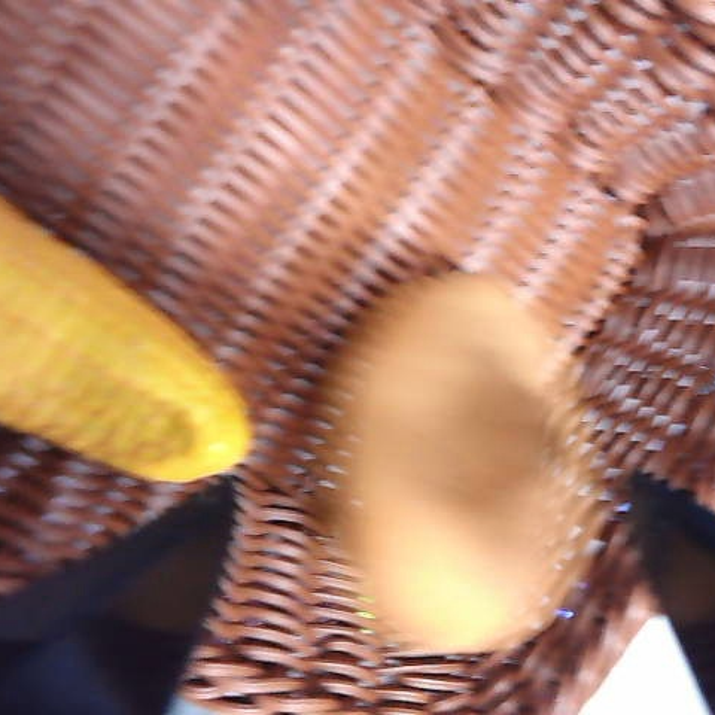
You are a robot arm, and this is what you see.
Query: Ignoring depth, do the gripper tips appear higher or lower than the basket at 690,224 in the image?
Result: lower
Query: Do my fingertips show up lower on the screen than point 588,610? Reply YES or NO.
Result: NO
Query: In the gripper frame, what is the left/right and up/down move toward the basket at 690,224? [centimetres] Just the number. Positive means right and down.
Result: +8.7, -3.4
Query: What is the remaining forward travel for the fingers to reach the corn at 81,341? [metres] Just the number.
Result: 0.036
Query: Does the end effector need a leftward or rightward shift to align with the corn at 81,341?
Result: left
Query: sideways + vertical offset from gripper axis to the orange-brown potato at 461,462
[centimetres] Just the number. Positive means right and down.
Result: +0.8, +2.6
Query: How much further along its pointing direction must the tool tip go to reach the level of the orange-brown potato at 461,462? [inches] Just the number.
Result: 2.3
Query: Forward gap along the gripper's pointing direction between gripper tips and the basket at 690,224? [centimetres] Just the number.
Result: 11.8
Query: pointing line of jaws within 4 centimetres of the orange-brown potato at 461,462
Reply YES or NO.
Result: YES
